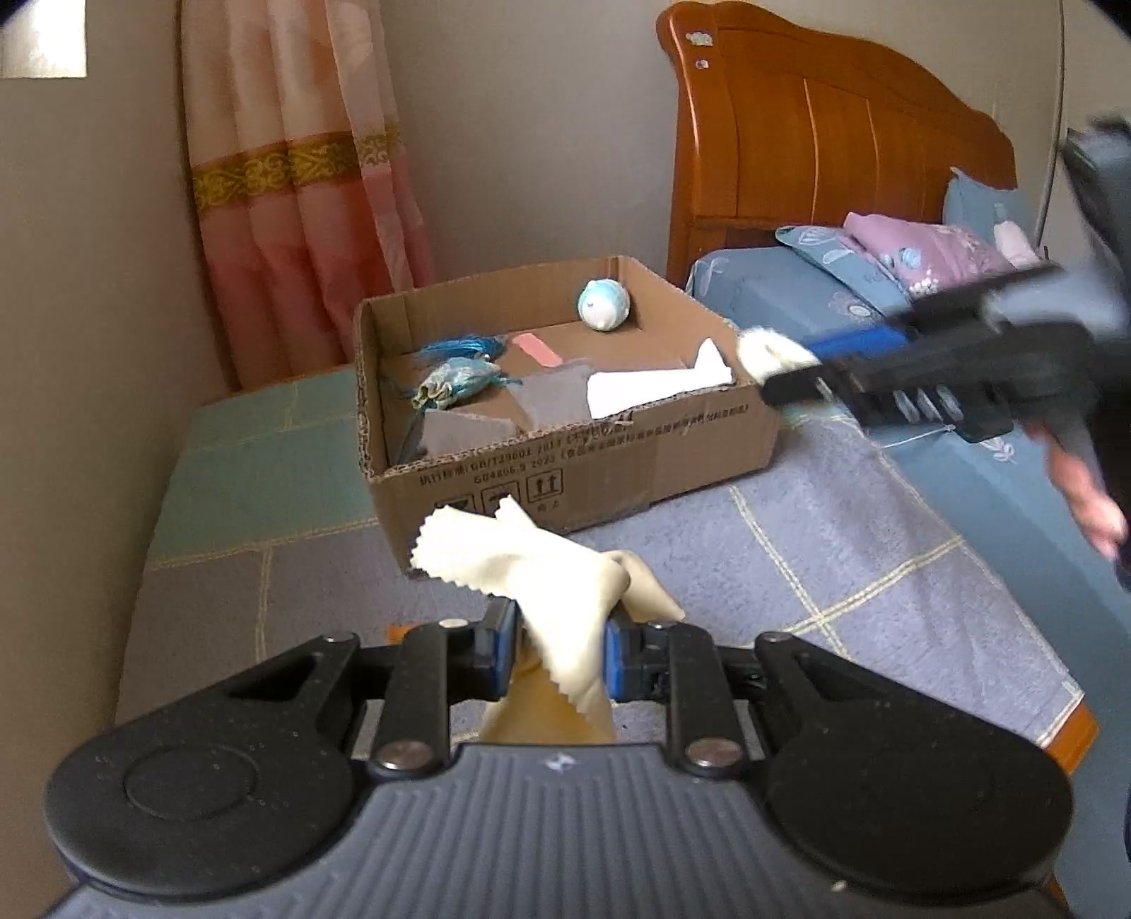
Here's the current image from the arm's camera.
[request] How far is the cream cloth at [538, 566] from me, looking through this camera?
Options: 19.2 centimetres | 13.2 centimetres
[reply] 13.2 centimetres
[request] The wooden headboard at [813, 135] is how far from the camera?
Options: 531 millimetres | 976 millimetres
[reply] 976 millimetres
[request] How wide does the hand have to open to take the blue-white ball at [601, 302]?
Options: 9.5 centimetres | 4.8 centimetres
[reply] 4.8 centimetres
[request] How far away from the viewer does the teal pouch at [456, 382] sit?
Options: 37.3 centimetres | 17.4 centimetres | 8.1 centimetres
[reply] 37.3 centimetres
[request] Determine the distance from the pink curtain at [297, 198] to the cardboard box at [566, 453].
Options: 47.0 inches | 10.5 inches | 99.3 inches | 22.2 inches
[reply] 22.2 inches
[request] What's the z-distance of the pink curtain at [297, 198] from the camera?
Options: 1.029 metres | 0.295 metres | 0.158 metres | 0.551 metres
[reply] 0.551 metres
